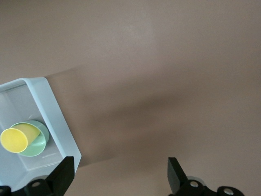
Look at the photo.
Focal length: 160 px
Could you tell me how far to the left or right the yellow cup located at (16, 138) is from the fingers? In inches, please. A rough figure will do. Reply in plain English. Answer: Close to 13 inches to the left.
